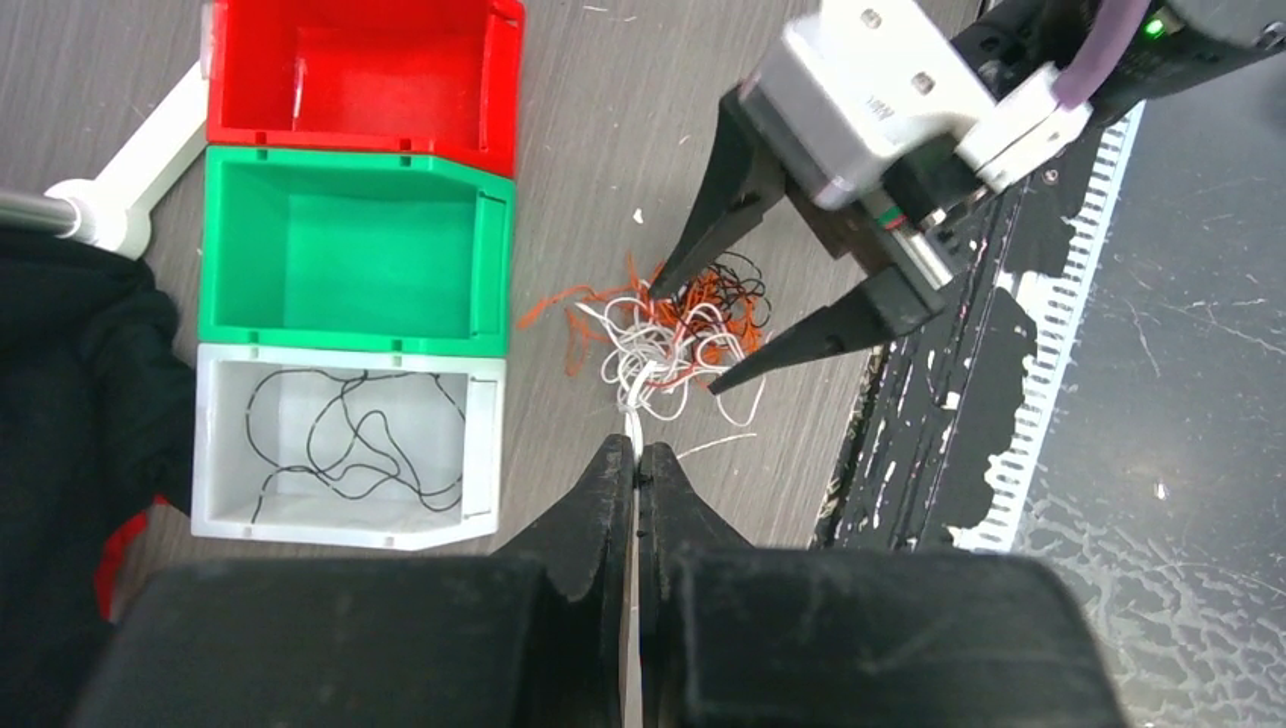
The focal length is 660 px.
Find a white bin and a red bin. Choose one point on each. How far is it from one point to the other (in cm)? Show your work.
White bin: at (282, 486), depth ≈ 47.7 cm
Red bin: at (341, 75), depth ≈ 47.2 cm
Gap in the image plane ≈ 30.3 cm
Depth gap = 47.7 − 47.2 = 0.5 cm
Total distance = √(gap in the image plane² + depth gap²) = √(30.3² + 0.5²) = 30.3 cm
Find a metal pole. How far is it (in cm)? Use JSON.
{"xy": [38, 213], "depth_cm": 39.8}
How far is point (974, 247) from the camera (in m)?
0.475
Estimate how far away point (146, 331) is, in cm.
43.8
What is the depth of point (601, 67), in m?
0.473
